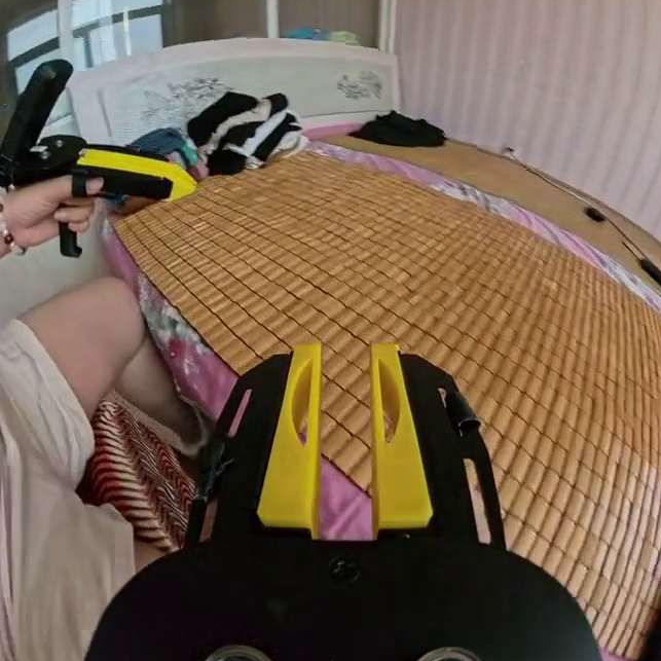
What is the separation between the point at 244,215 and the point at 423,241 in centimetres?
45.5

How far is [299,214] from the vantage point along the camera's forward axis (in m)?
0.704

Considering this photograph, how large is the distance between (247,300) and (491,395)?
412 millimetres

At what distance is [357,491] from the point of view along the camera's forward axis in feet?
0.914

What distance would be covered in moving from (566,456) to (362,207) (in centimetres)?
71.8

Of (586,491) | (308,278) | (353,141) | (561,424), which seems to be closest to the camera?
(586,491)

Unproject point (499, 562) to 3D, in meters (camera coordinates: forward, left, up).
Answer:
(0.039, -0.032, -0.045)

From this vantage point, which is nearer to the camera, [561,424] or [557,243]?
[561,424]

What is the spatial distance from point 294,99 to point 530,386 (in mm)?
1640

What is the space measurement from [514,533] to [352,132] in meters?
1.835

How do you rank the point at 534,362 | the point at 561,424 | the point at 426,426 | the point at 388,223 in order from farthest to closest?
the point at 388,223 → the point at 534,362 → the point at 561,424 → the point at 426,426

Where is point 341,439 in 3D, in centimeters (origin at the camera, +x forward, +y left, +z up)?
(31.8, -1.2, -12.6)

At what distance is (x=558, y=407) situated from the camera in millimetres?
333

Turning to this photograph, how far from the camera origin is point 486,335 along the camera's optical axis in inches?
17.03

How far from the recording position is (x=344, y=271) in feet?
1.766

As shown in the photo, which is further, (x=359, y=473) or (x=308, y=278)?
(x=308, y=278)

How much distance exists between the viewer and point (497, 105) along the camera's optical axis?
1.323m

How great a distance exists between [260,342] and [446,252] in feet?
1.484

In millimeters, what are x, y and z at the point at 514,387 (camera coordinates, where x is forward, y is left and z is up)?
(362, -268, -81)

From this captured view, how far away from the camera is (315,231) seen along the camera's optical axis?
0.641 meters

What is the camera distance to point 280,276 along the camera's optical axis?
0.526 meters

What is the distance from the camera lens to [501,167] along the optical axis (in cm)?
125.8
